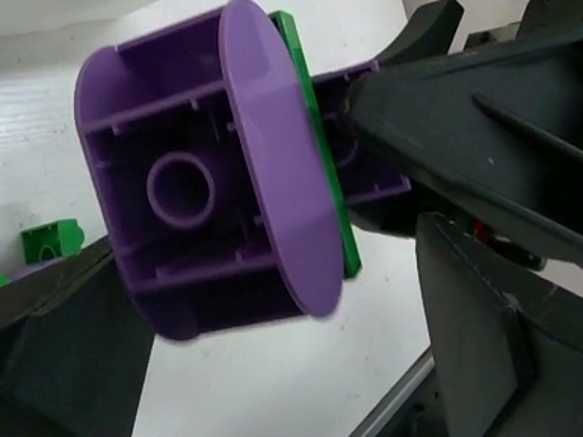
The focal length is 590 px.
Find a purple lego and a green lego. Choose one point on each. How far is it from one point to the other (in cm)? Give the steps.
Purple lego: pixel (194, 124), depth: about 11.1 cm
Green lego: pixel (53, 241), depth: about 26.1 cm
Gap across the image: about 10.4 cm
Depth gap = 26.1 - 11.1 = 15.0 cm
Distance = sqrt(gap across the image^2 + depth gap^2) = sqrt(10.4^2 + 15.0^2) = 18.3 cm
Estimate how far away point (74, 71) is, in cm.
31.6
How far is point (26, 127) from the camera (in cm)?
28.6
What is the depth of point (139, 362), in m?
0.12
